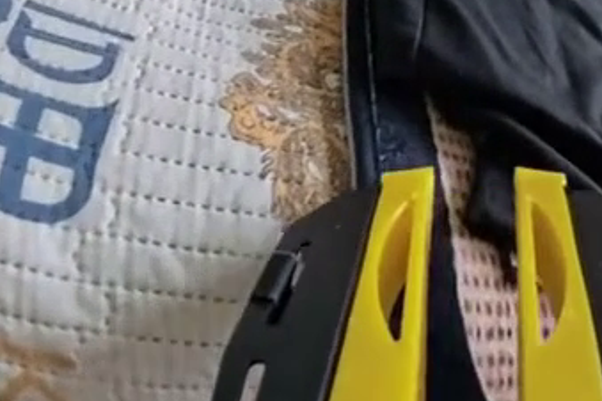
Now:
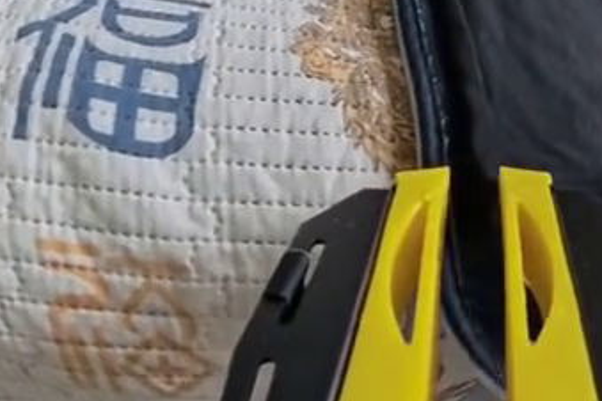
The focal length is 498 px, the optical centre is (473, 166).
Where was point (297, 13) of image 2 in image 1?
[233, 59]
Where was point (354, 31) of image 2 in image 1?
[295, 88]
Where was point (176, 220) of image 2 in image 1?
[61, 304]
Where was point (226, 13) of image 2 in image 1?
[151, 50]
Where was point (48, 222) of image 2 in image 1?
out of view
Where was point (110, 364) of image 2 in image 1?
out of view
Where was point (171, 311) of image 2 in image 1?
out of view
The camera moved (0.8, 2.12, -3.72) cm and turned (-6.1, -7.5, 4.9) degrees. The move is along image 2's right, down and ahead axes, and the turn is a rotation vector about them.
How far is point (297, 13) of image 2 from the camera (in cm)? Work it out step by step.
Match in image 1: (233, 59)
Lens distortion: too large to triangulate
Depth by eye ≈ 29.0 cm
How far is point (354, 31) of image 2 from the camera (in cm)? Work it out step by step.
Match in image 1: (295, 88)
Lens distortion: too large to triangulate
Depth by eye ≈ 30.2 cm
